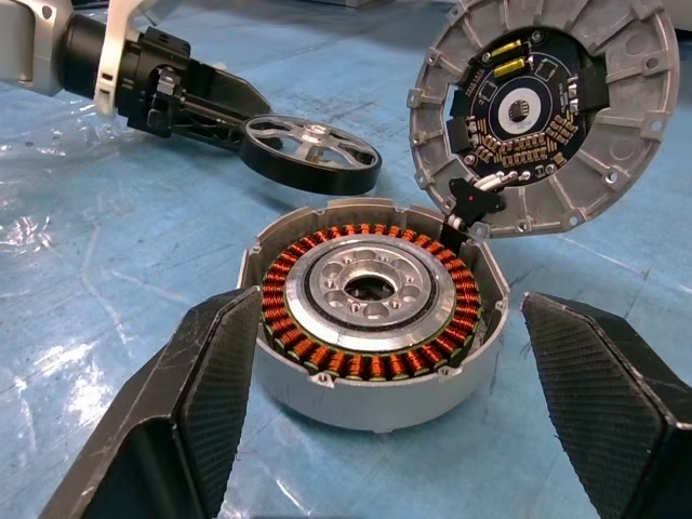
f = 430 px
Between the point at [189, 428] and the motor housing at [372, 325], the nearer to the camera turns out to be the point at [189, 428].
The camera depth at the point at [601, 78] is 5.1 inches.
The point at [562, 279] is at a depth of 7.6 inches.
The point at [357, 220] sits 7.3 inches from the camera.
The point at [582, 374] lies at roughly 3.1 inches from the camera.
The depth of the point at [573, 348] is 3.2 inches.
The distance between the lens and the point at [395, 195] is 9.9 inches.
The real-world distance between the motor housing at [372, 325] and the point at [395, 195] is approximately 5.2 inches.
